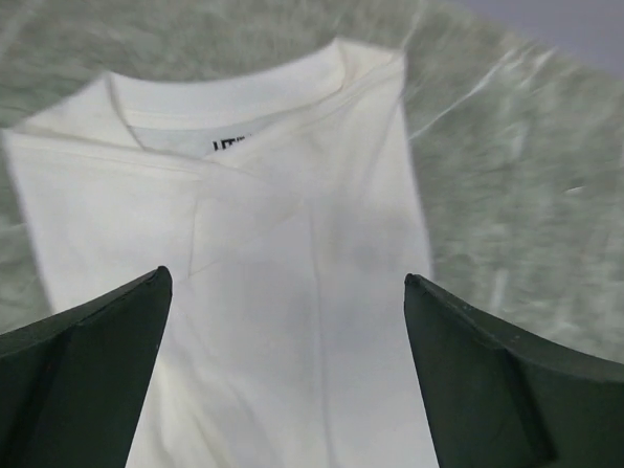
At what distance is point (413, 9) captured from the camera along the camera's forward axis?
28.1 centimetres

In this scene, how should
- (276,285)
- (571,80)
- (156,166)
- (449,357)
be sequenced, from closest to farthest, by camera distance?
(449,357), (156,166), (276,285), (571,80)

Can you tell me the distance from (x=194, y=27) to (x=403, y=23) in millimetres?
140

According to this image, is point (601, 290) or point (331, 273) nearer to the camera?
point (331, 273)

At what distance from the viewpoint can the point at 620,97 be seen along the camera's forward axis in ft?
1.050

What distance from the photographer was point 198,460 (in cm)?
27.3

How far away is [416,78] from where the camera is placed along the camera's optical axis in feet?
0.935

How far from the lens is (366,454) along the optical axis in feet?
0.975

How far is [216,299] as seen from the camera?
0.268 m

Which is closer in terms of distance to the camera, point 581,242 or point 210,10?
point 210,10

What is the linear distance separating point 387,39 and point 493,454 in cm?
26.6

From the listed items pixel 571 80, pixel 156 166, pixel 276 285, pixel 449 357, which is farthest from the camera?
pixel 571 80

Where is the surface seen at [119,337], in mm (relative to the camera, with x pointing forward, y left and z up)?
(108, 51, -28)

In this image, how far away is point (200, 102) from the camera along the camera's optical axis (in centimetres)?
25.6

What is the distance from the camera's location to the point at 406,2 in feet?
0.918

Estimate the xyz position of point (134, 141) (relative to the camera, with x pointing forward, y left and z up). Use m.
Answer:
(0.250, 0.110, 0.057)

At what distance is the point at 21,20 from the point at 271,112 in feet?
0.508

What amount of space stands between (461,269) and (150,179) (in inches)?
8.83

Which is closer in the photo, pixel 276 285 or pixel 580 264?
pixel 276 285

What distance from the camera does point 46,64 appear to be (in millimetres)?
238

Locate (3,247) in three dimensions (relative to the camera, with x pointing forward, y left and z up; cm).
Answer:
(24.0, 18.6, -0.8)

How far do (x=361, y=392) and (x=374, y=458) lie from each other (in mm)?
52

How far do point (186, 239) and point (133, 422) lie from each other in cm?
15.5
